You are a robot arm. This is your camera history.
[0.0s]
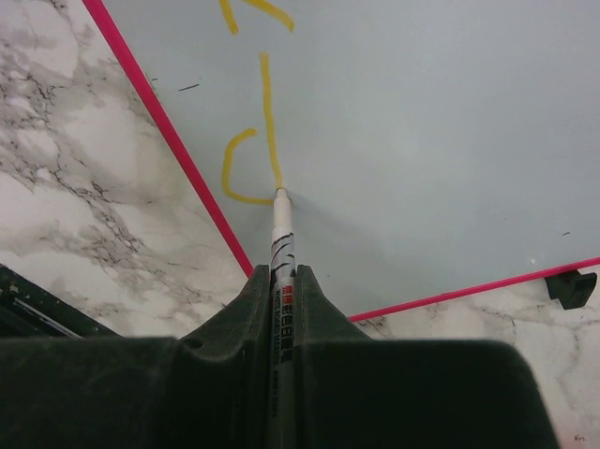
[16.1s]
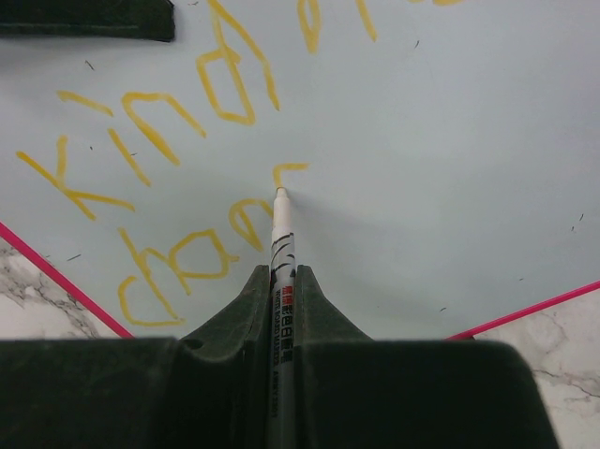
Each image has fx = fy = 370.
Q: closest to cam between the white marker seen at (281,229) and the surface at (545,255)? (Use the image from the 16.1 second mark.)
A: the white marker seen at (281,229)
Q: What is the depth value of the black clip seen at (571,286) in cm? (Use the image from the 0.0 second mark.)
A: ~22.4 cm
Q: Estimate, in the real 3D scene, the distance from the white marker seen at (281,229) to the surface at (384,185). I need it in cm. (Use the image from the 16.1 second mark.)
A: ~6.2 cm
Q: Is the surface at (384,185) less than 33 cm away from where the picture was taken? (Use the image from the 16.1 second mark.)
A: yes
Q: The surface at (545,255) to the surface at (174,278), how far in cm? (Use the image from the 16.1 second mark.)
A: ~21.8 cm
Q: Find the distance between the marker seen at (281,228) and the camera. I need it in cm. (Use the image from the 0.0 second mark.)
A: ~16.0 cm
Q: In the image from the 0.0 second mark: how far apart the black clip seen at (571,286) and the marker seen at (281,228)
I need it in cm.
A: ~19.0 cm
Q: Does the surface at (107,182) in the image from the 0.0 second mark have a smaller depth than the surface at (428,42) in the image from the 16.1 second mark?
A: no
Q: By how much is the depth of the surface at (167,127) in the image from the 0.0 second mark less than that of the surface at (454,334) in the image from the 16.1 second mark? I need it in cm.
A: 9.3 cm
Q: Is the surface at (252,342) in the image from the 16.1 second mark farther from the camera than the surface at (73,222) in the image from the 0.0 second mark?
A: no
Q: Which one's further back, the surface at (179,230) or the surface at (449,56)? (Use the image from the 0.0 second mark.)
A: the surface at (179,230)
